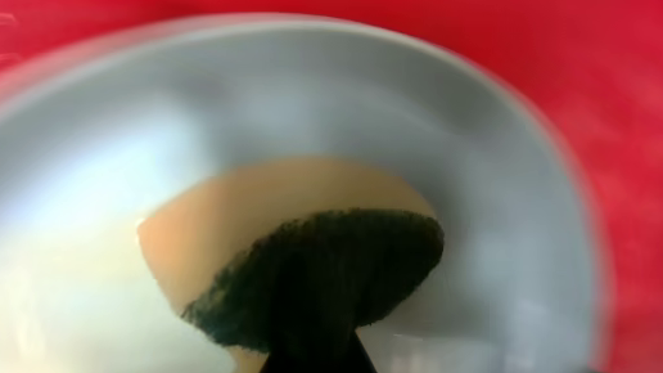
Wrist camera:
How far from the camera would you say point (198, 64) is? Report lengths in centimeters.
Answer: I'd say 7.9 centimeters.
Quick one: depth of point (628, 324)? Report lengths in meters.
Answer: 0.172 meters, roughly.
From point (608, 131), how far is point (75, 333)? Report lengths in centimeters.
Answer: Around 16.1 centimeters.
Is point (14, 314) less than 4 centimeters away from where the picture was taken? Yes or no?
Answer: no
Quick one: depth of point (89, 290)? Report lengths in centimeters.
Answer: Approximately 8.1 centimeters.
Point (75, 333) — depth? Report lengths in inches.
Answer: Maybe 3.2 inches.
